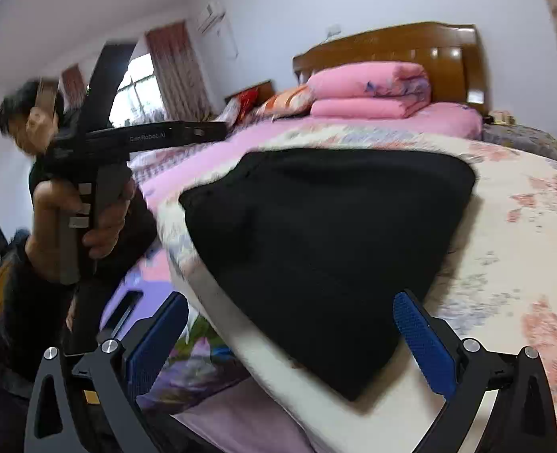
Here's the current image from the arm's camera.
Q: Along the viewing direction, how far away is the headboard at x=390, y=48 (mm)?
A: ~1272 mm.
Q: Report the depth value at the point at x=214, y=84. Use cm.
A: ~332.8 cm.
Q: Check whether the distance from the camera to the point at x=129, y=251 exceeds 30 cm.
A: Yes.
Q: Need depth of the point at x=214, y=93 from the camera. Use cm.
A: ~343.8 cm.
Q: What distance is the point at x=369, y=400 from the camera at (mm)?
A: ~122 mm.
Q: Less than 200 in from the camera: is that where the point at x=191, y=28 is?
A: Yes.
